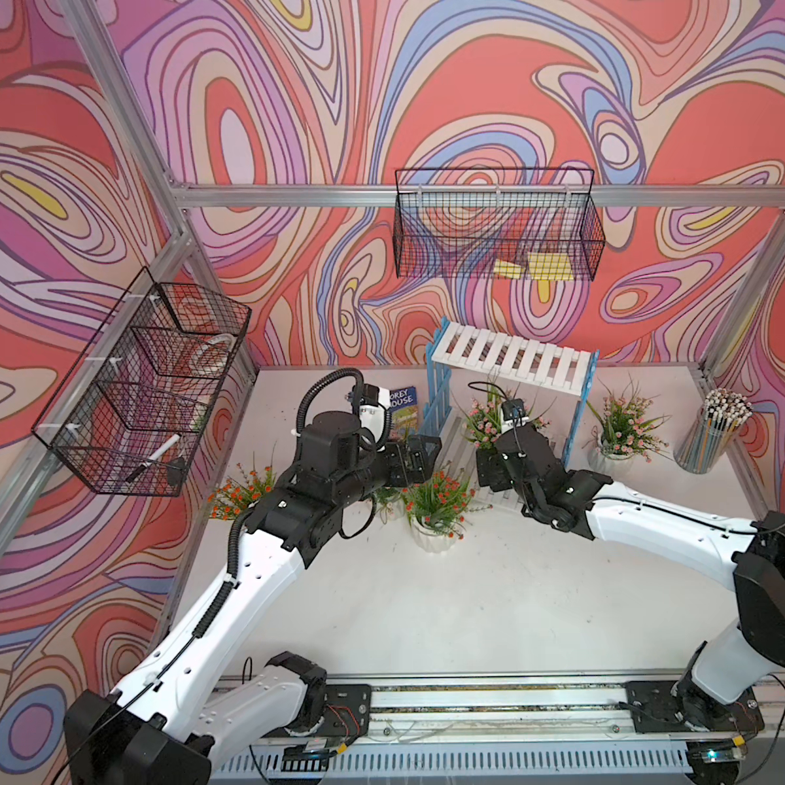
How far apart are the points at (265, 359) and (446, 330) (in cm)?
58.3
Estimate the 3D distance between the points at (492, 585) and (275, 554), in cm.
49.8
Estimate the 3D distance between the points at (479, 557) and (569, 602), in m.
0.181
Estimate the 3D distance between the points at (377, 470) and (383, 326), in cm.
61.7
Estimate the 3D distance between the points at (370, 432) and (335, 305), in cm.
64.3
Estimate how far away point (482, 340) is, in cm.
89.6
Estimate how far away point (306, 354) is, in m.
1.231
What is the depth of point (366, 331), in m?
1.185
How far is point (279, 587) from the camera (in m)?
0.492
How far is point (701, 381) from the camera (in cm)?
124.1
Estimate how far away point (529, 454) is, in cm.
63.1
